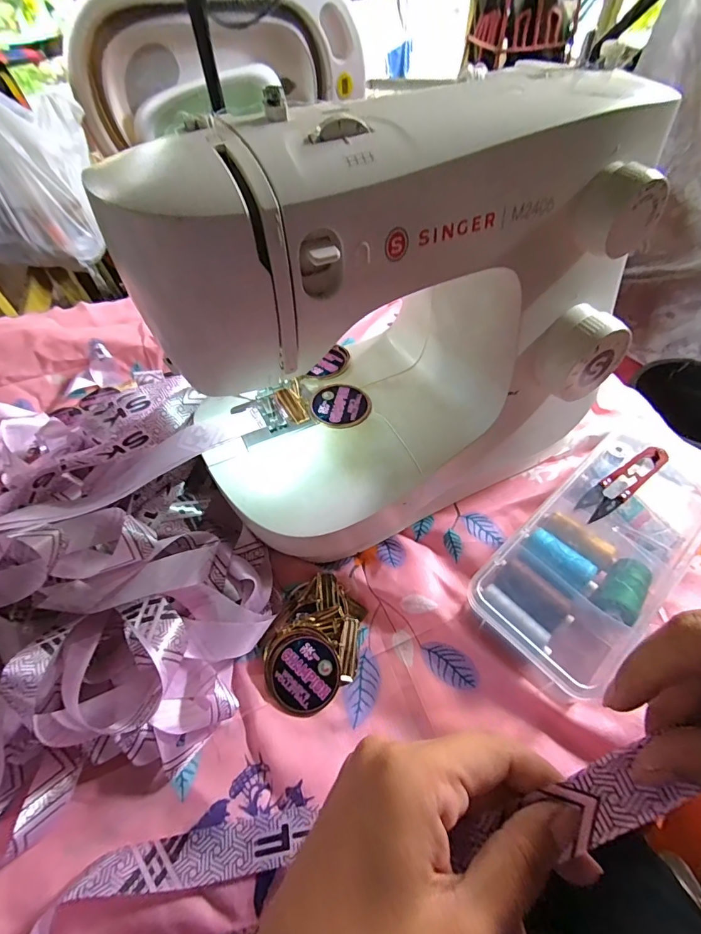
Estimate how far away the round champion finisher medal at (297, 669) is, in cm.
30.7
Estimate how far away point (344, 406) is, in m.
0.357
